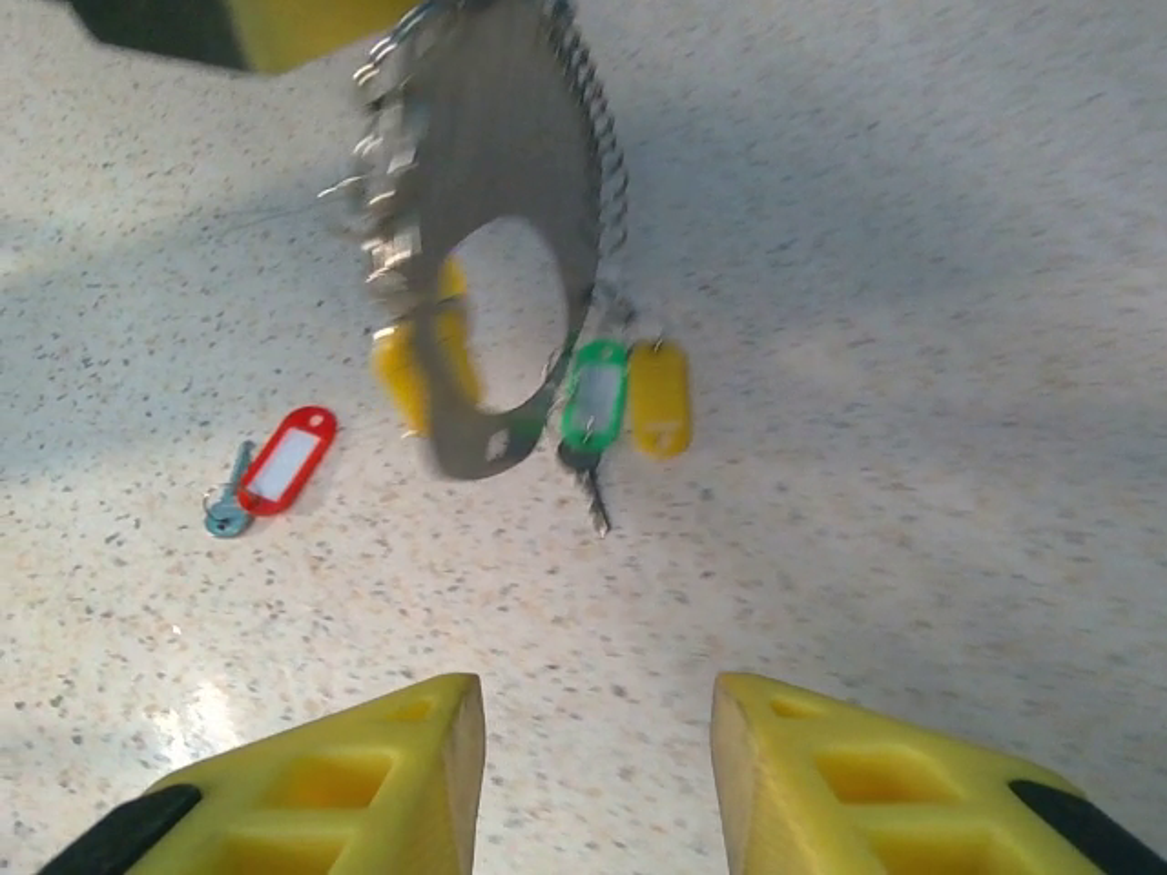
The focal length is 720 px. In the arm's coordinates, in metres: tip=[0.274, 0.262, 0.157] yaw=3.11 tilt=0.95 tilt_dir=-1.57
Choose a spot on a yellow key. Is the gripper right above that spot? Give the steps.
Yellow key: at (659, 400)
Going straight down, the gripper lands at: (617, 776)
Error right in the image: about 0.018 m
Error up in the image: about 0.125 m
Image right, in the arm's axes = (cos(yaw), sin(yaw)) = (cos(3.11), sin(3.11)) = (-1.000, 0.032)
Image up, in the arm's axes = (-sin(yaw), cos(yaw)) = (-0.032, -1.000)
Move = error right * image right + error up * image up = 0.018 * (-1.000, 0.032) + 0.125 * (-0.032, -1.000) = (-0.022, -0.124) m
New position = tip + move = (0.274, 0.262) + (-0.022, -0.124) = (0.252, 0.138) m
Length of the move = sqrt((-0.022)^2 + (-0.124)^2) = 0.126 m
Lined up (within 0.02 m)? 0.126 >= 0.02, so no
